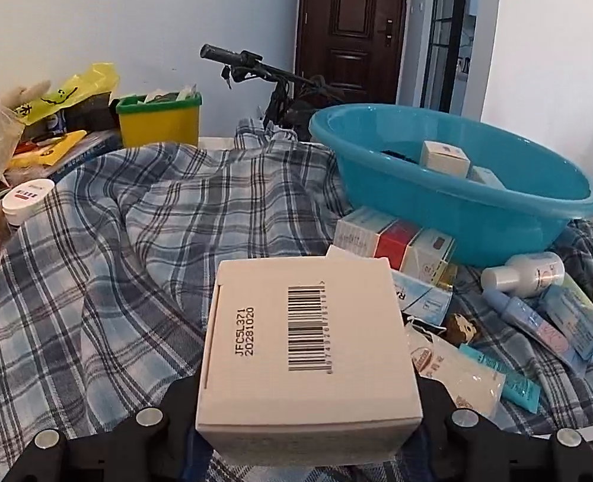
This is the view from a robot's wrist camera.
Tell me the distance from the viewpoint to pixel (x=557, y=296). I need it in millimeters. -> 245
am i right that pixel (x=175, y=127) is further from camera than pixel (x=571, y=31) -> no
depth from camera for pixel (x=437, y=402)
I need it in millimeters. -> 82
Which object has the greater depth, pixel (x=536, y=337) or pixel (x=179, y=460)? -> pixel (x=536, y=337)
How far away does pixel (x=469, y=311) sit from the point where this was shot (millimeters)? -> 267
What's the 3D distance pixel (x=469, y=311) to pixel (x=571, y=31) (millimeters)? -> 1792
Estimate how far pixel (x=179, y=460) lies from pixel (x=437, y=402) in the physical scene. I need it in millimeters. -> 64
